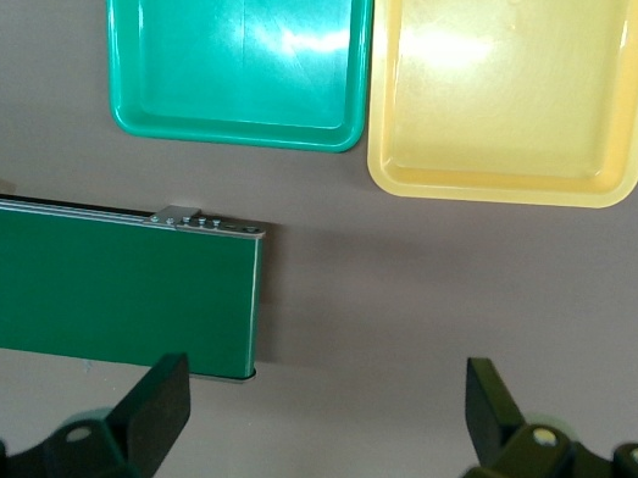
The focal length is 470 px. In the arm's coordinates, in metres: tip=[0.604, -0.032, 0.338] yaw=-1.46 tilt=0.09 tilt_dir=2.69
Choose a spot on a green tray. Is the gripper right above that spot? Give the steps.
Green tray: at (242, 0)
Spot straight below the gripper: (364, 191)
Error right in the picture: about -0.116 m
Error up in the picture: about 0.193 m
Picture right, in the arm's axes = (cos(yaw), sin(yaw)) = (cos(-1.46), sin(-1.46)) = (0.111, -0.994)
Picture up, in the arm's axes = (-sin(yaw), cos(yaw)) = (0.994, 0.111)
Move = error right * picture right + error up * picture up = -0.116 * (0.111, -0.994) + 0.193 * (0.994, 0.111) = (0.179, 0.137) m
New position = tip + move = (0.604, -0.032) + (0.179, 0.137) = (0.783, 0.105) m
Distance to move = sqrt(0.179^2 + 0.137^2) = 0.225 m
Lined up (within 0.02 m)? 0.225 >= 0.02, so no
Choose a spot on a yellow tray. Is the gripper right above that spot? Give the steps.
Yellow tray: at (523, 11)
Spot straight below the gripper: (364, 191)
Error right in the picture: about 0.157 m
Error up in the picture: about 0.177 m
Picture right, in the arm's axes = (cos(yaw), sin(yaw)) = (cos(-1.46), sin(-1.46)) = (0.111, -0.994)
Picture up, in the arm's axes = (-sin(yaw), cos(yaw)) = (0.994, 0.111)
Move = error right * picture right + error up * picture up = 0.157 * (0.111, -0.994) + 0.177 * (0.994, 0.111) = (0.193, -0.136) m
New position = tip + move = (0.604, -0.032) + (0.193, -0.136) = (0.797, -0.168) m
Distance to move = sqrt(0.193^2 + (-0.136)^2) = 0.236 m
Lined up (within 0.02 m)? 0.236 >= 0.02, so no
